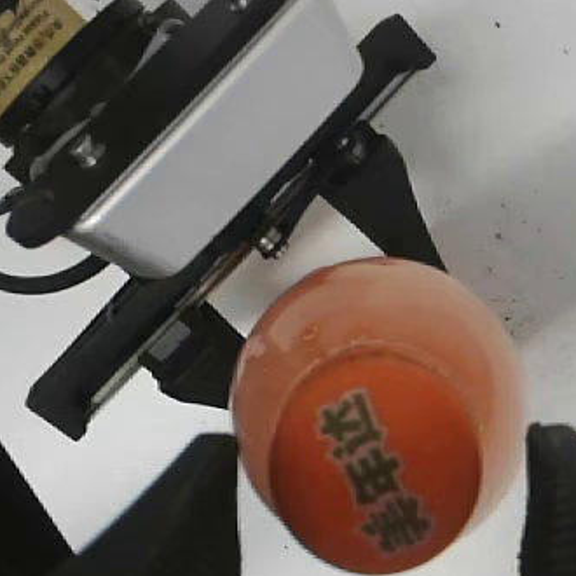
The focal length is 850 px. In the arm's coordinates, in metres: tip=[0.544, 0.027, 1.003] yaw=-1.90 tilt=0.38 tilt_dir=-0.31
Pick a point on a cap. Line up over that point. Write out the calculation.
Cap: pixel (376, 470)
Spot straight below the gripper: (384, 497)
Gap right in the picture ≈ -0.002 m
Gap up in the picture ≈ 0.005 m
Picture right, in the arm's axes = (cos(yaw), sin(yaw)) = (cos(-1.90), sin(-1.90)) = (-0.323, -0.946)
Picture up, in the arm's axes = (-sin(yaw), cos(yaw)) = (0.946, -0.323)
Move = gap right × picture right + gap up × picture up = -0.002 × (-0.323, -0.946) + 0.005 × (0.946, -0.323) = (0.005, 0.000) m
Goal = tip + move = (0.544, 0.027) + (0.005, 0.000) = (0.549, 0.027) m
Distance to move = √(0.005² + 0.000²) = 0.005 m
Lined up to begin with (within 0.02 m)? 0.005 < 0.02, so yes
